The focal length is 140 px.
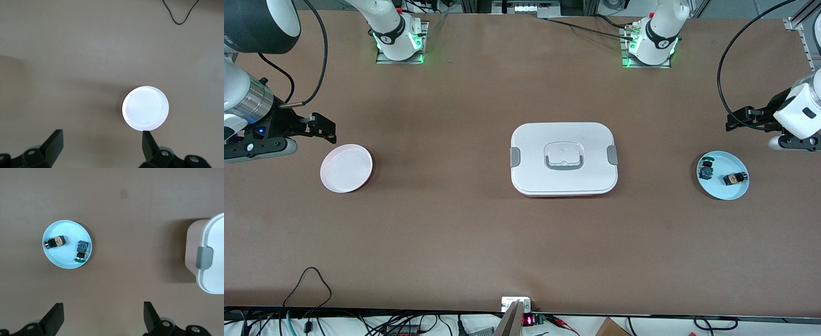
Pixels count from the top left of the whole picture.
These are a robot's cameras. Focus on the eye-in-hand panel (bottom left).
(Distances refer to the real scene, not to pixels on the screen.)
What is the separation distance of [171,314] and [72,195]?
632 millimetres

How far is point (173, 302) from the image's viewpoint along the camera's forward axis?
22.75 inches

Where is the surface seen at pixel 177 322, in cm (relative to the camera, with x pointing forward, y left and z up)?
(60.3, -29.1, -30.9)

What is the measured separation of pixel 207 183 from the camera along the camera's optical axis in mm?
460

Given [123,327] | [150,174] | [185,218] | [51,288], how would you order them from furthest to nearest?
[123,327], [51,288], [185,218], [150,174]

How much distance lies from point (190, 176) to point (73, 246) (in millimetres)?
483

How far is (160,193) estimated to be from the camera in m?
0.470

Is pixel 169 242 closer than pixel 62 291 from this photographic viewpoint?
Yes

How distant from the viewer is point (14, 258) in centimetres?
53.9

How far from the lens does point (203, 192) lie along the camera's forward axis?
1.531 ft

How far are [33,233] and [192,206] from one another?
59.5 centimetres

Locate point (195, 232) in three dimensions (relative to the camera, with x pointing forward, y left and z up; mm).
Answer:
(418, -255, 65)

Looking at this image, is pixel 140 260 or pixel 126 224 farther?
pixel 140 260

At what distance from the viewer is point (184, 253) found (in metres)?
0.522

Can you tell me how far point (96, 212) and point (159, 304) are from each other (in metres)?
0.461

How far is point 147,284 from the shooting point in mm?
557

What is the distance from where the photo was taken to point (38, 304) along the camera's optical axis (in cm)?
59.0
